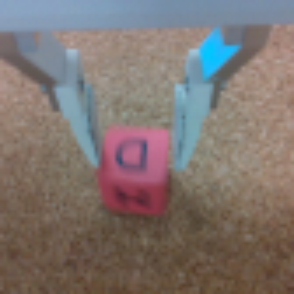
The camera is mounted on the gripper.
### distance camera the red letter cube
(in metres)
It's about 0.181m away.

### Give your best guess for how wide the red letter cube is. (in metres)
Just about 0.033m.

